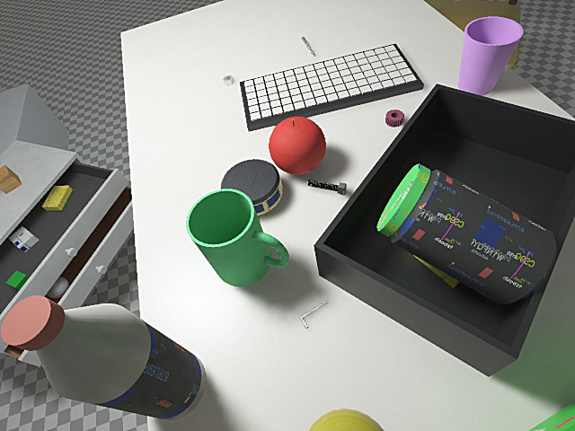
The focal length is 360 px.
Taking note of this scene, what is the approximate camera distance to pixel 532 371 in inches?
13.65

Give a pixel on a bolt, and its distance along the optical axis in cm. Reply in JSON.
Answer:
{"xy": [329, 186], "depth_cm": 49.9}

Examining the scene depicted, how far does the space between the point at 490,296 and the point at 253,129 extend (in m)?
0.425

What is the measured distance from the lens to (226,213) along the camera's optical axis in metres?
0.438

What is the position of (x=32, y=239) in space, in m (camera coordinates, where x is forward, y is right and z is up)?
(1.137, -0.813, -0.076)

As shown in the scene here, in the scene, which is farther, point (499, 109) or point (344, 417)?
point (499, 109)

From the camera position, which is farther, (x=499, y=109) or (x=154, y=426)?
(x=499, y=109)

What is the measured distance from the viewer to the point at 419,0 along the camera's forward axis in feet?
2.490

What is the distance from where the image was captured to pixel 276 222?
1.612 ft

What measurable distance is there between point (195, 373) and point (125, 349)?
0.127m

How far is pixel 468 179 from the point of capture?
18.90 inches

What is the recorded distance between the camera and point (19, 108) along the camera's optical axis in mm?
1711

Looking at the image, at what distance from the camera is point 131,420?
115.1cm

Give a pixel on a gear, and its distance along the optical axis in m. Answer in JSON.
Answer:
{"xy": [394, 118], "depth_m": 0.552}

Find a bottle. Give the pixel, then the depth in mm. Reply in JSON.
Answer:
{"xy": [107, 357], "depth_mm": 244}

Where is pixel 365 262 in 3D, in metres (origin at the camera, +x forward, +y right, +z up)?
(0.434, 0.095, -0.057)

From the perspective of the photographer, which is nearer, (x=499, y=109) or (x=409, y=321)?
(x=409, y=321)

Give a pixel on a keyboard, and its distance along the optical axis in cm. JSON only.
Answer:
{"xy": [328, 86], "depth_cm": 61.5}

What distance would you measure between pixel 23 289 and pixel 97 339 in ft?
3.105

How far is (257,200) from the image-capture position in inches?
18.68

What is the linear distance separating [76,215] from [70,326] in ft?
3.679
